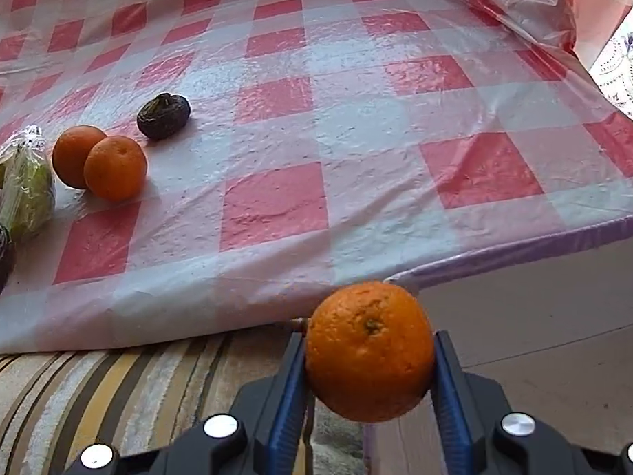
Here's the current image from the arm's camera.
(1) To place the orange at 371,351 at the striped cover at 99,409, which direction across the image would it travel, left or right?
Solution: Left
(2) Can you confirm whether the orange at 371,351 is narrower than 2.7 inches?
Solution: Yes
